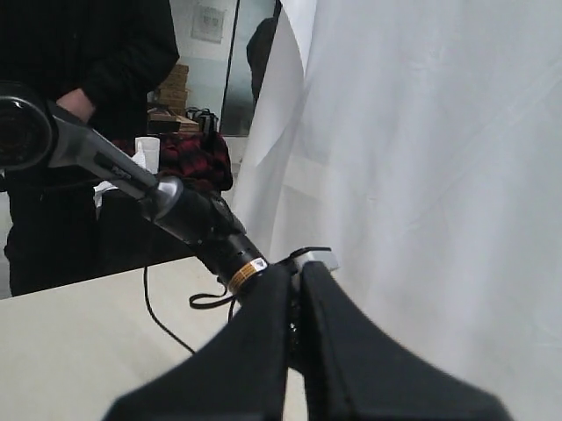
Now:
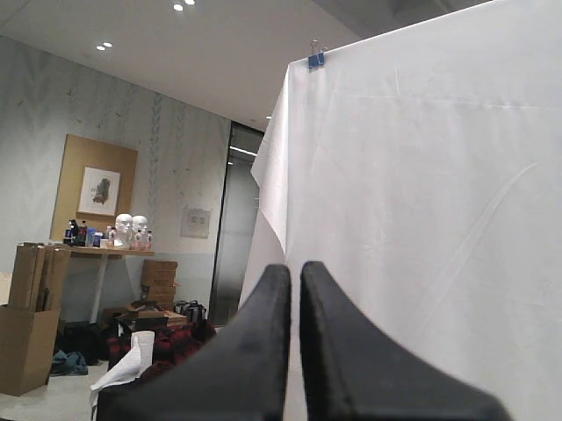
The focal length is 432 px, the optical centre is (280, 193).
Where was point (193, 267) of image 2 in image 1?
[205, 73]
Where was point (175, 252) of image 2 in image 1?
[185, 54]
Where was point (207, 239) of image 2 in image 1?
[220, 45]
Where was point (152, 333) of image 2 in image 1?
[157, 140]
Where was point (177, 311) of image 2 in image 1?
[189, 117]
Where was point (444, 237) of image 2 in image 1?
[526, 61]
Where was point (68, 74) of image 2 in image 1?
out of view
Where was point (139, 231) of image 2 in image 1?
hidden
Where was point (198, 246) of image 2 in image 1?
[211, 51]
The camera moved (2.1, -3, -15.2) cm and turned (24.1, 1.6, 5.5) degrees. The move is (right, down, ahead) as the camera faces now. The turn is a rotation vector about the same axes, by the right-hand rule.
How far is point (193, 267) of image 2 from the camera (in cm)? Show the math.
Match in image 1: (205, 73)
Lens distortion: small
With the camera's turn undone = (205, 73) rotated by (-24.1, -1.6, -5.5) degrees = (192, 266)
Parallax in x = 192 - 193 = -1 px, too small to triangulate
Depth ~ 575.5 cm
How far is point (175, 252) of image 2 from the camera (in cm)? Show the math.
Match in image 1: (185, 54)
Lens distortion: small
With the camera's turn undone = (185, 54) rotated by (-24.1, -1.6, -5.5) degrees = (172, 250)
Parallax in x = 172 - 175 = -3 px, too small to triangulate
Depth ~ 559.2 cm
